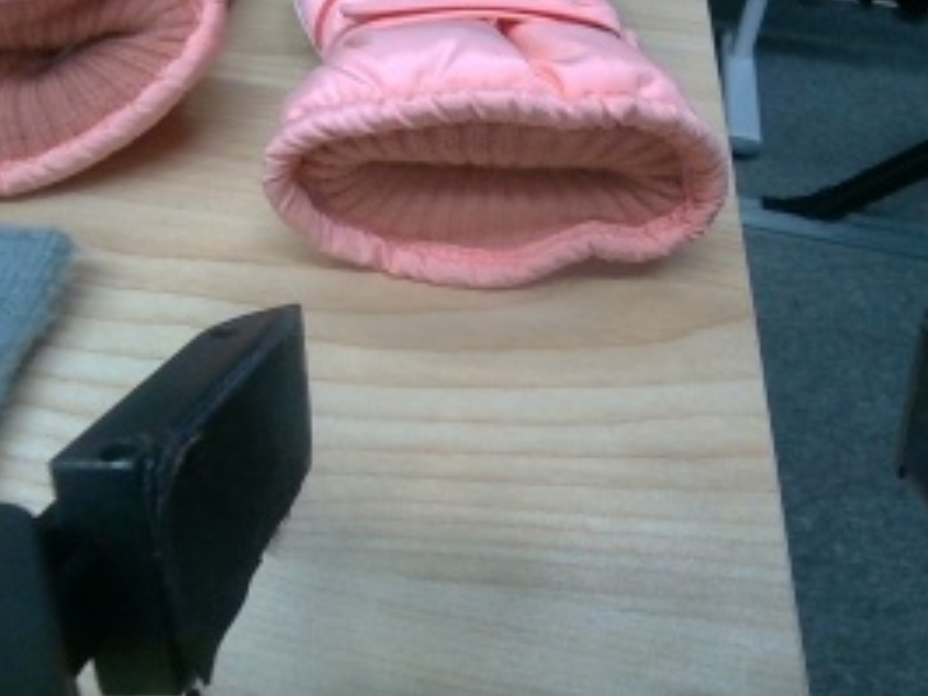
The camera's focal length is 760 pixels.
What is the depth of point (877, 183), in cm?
116.6
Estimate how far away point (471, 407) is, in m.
0.156
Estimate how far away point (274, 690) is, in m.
0.114
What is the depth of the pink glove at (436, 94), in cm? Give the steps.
Real size: about 7.9 cm
Endpoints: (295, 94), (677, 94)
Size in the image = 677 - 295 = 382 px
Distance = focal length * real size / size in the image = 760 * 7.9 / 382 = 15.7 cm
